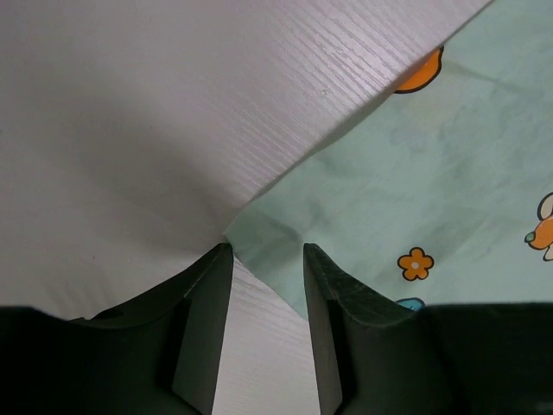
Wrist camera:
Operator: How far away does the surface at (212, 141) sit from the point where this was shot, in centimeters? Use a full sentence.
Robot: The depth of the surface at (212, 141) is 13.1 cm.
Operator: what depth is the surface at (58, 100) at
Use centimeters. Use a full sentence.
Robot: Looking through the camera, the surface at (58, 100) is about 11.6 cm away.
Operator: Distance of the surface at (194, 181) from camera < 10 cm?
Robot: nope
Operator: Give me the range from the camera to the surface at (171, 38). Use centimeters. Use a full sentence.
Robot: Seen from the camera, the surface at (171, 38) lies at a depth of 11.5 cm.
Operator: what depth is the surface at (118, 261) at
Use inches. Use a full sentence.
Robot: The surface at (118, 261) lies at roughly 5.7 in from the camera.
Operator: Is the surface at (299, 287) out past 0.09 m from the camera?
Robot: yep
